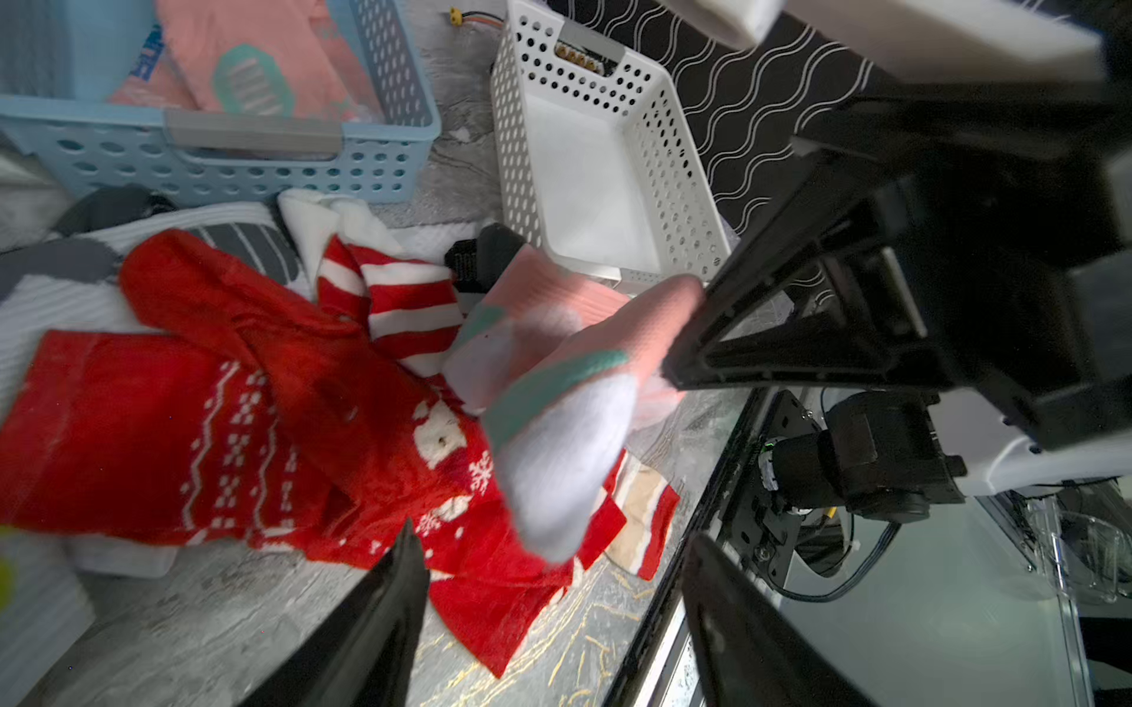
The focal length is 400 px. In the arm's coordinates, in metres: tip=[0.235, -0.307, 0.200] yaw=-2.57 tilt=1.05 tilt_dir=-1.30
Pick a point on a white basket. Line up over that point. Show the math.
White basket: pixel (607, 197)
Where the gripper would land: (419, 565)
Gap right in the picture ≈ 0.154 m
Gap up in the picture ≈ 0.353 m
Picture right, in the arm's axes = (cos(yaw), sin(yaw)) = (cos(-2.57), sin(-2.57)) = (-0.841, -0.541)
Picture up, in the arm's axes = (-sin(yaw), cos(yaw)) = (0.541, -0.841)
Move = gap right · picture right + gap up · picture up = 0.154 · (-0.841, -0.541) + 0.353 · (0.541, -0.841) = (0.061, -0.380) m
New position = tip + move = (0.235, -0.307) + (0.061, -0.380) = (0.296, -0.687) m
Distance to move = √(0.061² + (-0.380)²) = 0.385 m
Lined up before the move (within 0.02 m)? 0.385 ≥ 0.02, so no
